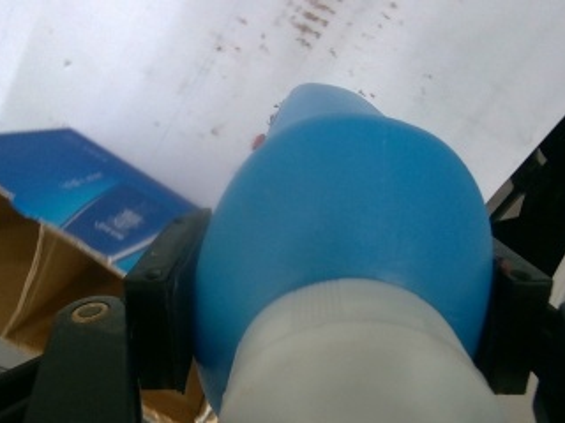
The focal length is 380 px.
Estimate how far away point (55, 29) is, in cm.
35.9
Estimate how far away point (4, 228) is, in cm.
35.1
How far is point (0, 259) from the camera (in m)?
0.320
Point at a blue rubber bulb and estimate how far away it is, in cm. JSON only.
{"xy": [350, 203], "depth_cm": 6.8}
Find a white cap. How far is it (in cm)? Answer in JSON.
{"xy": [350, 356], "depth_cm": 4.7}
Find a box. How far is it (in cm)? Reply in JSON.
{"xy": [36, 215], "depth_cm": 23.7}
